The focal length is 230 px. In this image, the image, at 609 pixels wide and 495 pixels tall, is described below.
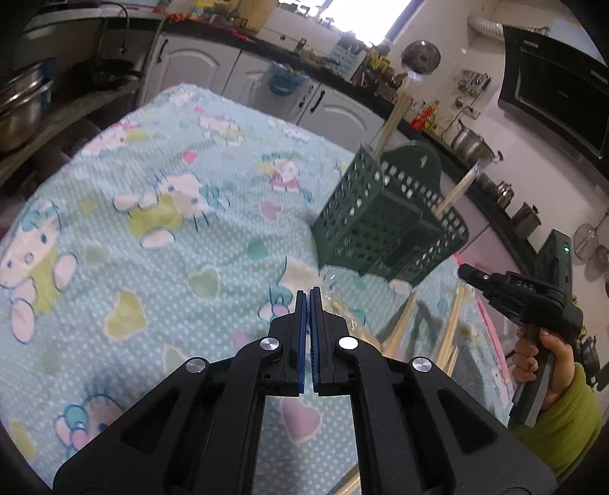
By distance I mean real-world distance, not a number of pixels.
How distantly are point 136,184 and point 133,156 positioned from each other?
60mm

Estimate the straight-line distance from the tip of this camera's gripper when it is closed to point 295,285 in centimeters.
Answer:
8.2

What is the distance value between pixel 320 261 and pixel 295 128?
0.434 meters

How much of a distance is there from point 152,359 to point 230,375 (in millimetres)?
93

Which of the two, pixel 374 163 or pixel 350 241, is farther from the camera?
pixel 350 241

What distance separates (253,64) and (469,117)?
1.392 meters

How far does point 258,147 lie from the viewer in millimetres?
372

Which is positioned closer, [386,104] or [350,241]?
[350,241]

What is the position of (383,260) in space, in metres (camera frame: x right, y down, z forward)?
(0.094, 0.021, 0.266)

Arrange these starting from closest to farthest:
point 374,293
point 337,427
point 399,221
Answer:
point 337,427 → point 399,221 → point 374,293

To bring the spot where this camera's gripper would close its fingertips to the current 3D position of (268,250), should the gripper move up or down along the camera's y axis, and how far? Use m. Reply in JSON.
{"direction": "up", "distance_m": 0.027}

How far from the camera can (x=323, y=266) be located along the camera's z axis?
0.253 metres

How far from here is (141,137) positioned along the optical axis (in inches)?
9.52

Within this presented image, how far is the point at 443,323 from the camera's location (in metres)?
0.293

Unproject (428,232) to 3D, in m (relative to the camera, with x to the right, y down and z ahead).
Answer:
(0.139, -0.012, 0.237)

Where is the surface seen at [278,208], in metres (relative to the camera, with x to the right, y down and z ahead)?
(-0.031, -0.041, 0.282)

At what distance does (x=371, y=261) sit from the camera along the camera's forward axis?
26.3 cm

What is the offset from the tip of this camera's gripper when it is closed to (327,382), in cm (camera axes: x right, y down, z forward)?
(0.8, 0.9, -6.6)

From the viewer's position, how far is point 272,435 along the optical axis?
11.4 cm

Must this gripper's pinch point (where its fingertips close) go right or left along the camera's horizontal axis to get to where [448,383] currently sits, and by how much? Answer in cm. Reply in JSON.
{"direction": "right", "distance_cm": 4.5}

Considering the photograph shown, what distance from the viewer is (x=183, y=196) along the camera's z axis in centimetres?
20.6

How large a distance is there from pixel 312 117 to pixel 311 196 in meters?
0.891

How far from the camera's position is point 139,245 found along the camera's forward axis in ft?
0.514

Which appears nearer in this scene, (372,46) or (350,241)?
(350,241)

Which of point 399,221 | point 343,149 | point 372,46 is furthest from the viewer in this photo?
point 372,46

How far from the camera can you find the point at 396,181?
25.7 centimetres
